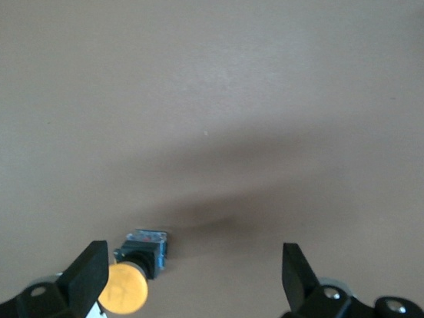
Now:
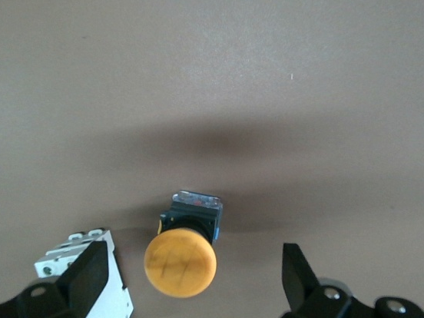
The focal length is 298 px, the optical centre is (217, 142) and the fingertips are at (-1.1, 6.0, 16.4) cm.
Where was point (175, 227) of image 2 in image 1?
[123, 261]
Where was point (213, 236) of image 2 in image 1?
[154, 264]
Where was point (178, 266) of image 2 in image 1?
[119, 291]
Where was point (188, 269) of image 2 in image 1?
[126, 292]
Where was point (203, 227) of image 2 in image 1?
[144, 259]
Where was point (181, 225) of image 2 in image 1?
[127, 259]
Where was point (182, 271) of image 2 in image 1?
[122, 294]
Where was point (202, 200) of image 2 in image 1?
[150, 237]
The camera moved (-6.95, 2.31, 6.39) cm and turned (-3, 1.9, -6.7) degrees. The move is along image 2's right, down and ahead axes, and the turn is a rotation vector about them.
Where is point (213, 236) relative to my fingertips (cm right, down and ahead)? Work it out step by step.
In image 1: (154, 264)
Lens distortion: small
Corrected for the turn = (154, 264) rotated by (3, -1.9, 6.7) degrees = (132, 239)
Disparity in x = 132 - 213 = -81 px
Pixels from centre = 132 - 217 = -85 px
Depth = (focal length · move right - pixels from centre · move ahead) / disparity = (298 · (-6.95) - (-85) · 6.39) / (-81) = (-2071.1 - (-543.15)) / (-81) = -1527.95 / (-81) = 18.9 cm
Right of the camera = (x - centre x) · depth / focal length = (213 - 217) · 18.9 / 298 = -0.3 cm
Down from the camera = (y - centre y) · depth / focal length = (236 - 142) · 18.9 / 298 = 6.0 cm
From the fingertips = (right, down, depth) - fingertips = (-0.3, 6.0, 18.9) - (-1.1, 6.0, 16.4) = (0.8, 0.0, 2.5) cm
Between the fingers? no
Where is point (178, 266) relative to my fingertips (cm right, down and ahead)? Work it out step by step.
In image 1: (119, 291)
Lens distortion: small
Corrected for the turn = (119, 291) rotated by (3, -1.9, 6.7) degrees = (95, 261)
Disparity in x = 95 - 178 = -83 px
Pixels from centre = 95 - 217 = -122 px
Depth = (focal length · move right - pixels from centre · move ahead) / disparity = (298 · (-6.95) - (-122) · 6.39) / (-83) = (-2071.1 - (-779.58)) / (-83) = -1291.52 / (-83) = 15.6 cm
Right of the camera = (x - centre x) · depth / focal length = (178 - 217) · 15.6 / 298 = -2.0 cm
Down from the camera = (y - centre y) · depth / focal length = (266 - 142) · 15.6 / 298 = 6.5 cm
From the fingertips = (right, down, depth) - fingertips = (-2.0, 6.5, 15.6) - (-1.1, 6.0, 16.4) = (-0.9, 0.5, -0.8) cm
Between the fingers? yes
